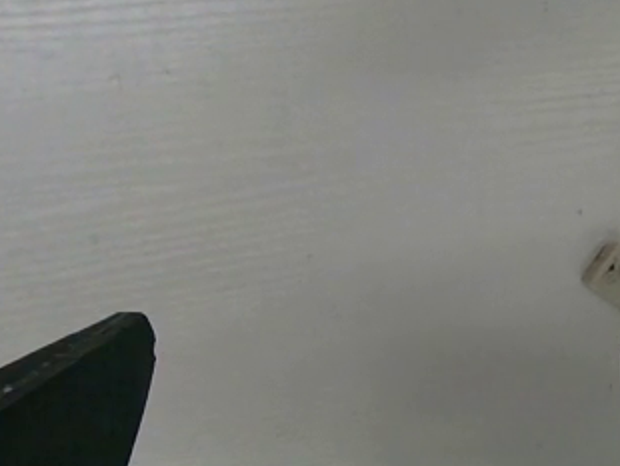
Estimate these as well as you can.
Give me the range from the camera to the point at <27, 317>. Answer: 11.9 in
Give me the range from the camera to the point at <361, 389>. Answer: 12.2 in
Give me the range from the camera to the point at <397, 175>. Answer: 11.8 in
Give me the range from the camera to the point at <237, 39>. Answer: 11.5 in
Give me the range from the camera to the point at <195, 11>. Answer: 11.5 in
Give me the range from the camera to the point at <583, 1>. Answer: 11.6 in
